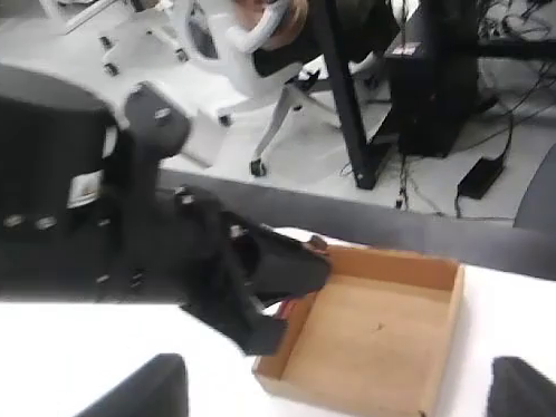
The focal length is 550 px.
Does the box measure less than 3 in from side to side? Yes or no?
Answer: no
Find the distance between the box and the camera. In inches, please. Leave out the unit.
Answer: 17.6
